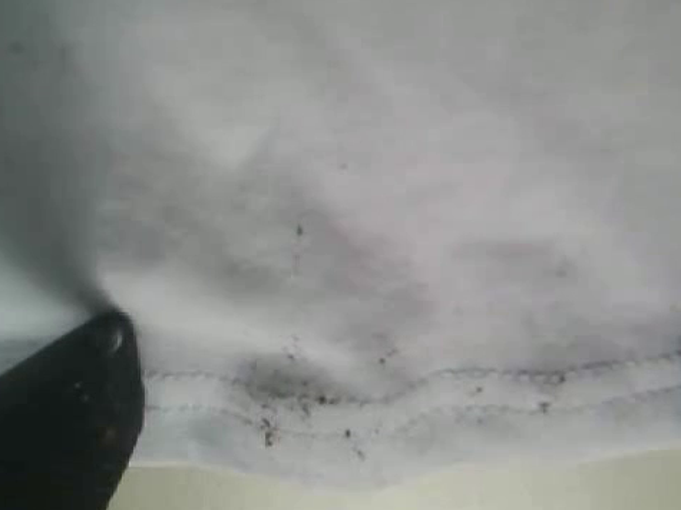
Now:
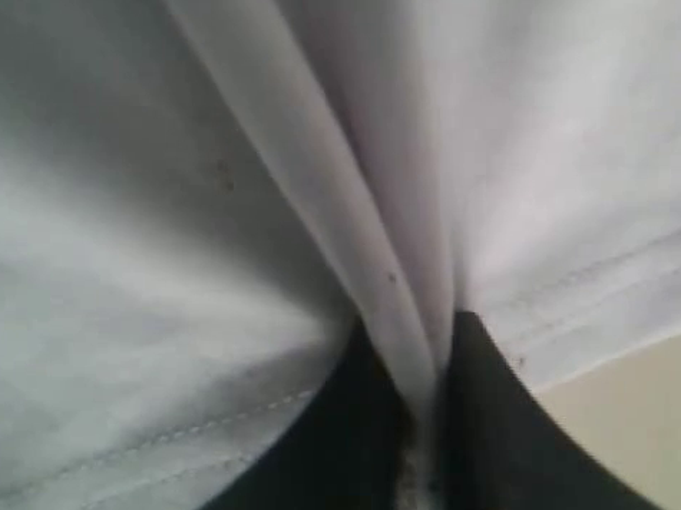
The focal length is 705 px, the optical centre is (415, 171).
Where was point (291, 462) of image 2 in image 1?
on the gripper
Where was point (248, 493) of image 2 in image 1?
on the gripper
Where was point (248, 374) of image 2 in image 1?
[624, 319]
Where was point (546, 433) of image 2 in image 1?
on the gripper
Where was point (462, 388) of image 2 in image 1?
on the gripper
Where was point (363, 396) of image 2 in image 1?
on the gripper
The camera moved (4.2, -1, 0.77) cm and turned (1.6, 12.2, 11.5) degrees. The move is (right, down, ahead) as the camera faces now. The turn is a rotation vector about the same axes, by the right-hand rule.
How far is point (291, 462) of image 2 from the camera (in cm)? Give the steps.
Match in image 1: it moves with the camera, so can't triangulate
Depth by eye ≈ 7.4 cm
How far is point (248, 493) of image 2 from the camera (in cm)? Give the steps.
Match in image 1: it moves with the camera, so can't triangulate
Depth by eye ≈ 6.8 cm
